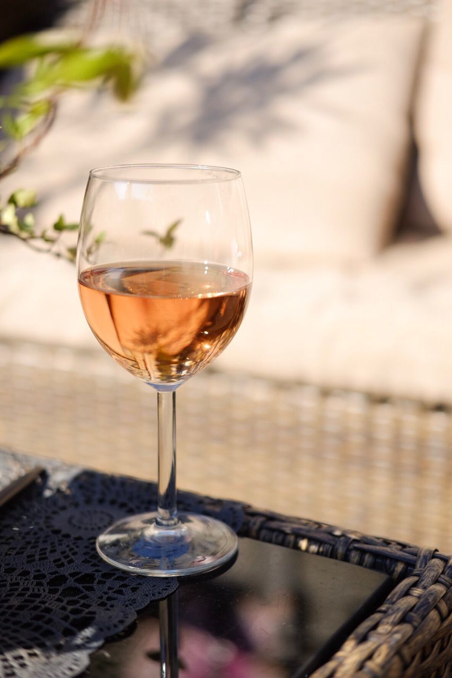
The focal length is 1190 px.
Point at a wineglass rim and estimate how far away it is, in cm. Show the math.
Pixel: (182, 179)
Edges: (89, 172), (240, 174)
Span in pixels = sqrt((240 - 89)**2 + (174 - 172)**2) = 151 px
True span ~ 6.9 cm
Depth = focal length * true span / span in pixels = 1190 * 6.9 / 151 = 54.4 cm
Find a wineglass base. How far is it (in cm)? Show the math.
Pixel: (167, 545)
Edges: (96, 545), (237, 544)
Span in pixels = sqrt((237 - 96)**2 + (545 - 544)**2) = 141 px
True span ~ 6.7 cm
Depth = focal length * true span / span in pixels = 1190 * 6.7 / 141 = 56.5 cm
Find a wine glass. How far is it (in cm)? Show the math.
Pixel: (165, 324)
Edges: (165, 164), (168, 575)
Span in pixels = sqrt((168 - 165)**2 + (575 - 164)**2) = 411 px
True span ~ 18.6 cm
Depth = focal length * true span / span in pixels = 1190 * 18.6 / 411 = 53.9 cm
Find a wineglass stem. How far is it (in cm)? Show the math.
Pixel: (166, 460)
Edges: (166, 392), (166, 526)
Span in pixels = 526 - 392 = 134 px
True span ~ 6.3 cm
Depth = focal length * true span / span in pixels = 1190 * 6.3 / 134 = 55.9 cm
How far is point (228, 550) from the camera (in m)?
0.56
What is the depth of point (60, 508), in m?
0.61
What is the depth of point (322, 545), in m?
0.58
